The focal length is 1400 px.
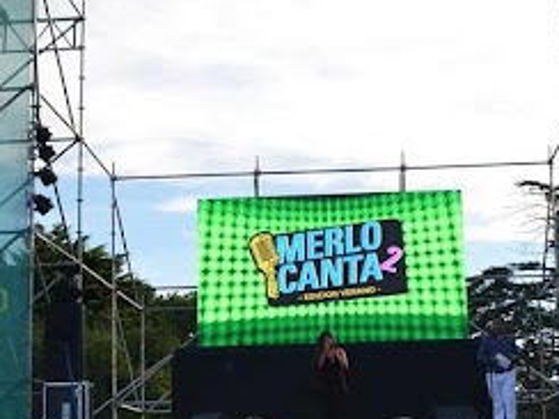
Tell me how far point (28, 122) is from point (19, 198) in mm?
960

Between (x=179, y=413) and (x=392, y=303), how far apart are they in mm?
3043

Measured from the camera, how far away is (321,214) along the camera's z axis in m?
18.2

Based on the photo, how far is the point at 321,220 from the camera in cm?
1821

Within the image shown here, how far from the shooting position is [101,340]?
49.0 meters

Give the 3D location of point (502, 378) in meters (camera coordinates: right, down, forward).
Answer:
(2.58, 1.96, 16.03)

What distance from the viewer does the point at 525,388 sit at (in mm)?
22997

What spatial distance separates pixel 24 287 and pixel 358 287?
419 centimetres

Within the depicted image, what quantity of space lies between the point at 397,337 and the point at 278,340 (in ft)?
4.95

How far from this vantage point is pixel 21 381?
16.5 metres

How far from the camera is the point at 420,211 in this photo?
18.1 metres

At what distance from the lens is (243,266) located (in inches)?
715

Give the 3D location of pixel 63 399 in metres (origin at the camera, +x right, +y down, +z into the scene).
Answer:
(-2.54, 2.23, 16.37)

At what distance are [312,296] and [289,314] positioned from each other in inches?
14.8

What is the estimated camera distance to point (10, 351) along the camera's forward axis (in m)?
16.7

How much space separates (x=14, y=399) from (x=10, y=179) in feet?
8.78

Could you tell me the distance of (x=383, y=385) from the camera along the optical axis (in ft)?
54.8

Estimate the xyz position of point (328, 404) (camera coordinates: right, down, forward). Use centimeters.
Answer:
(56, 222, 1583)
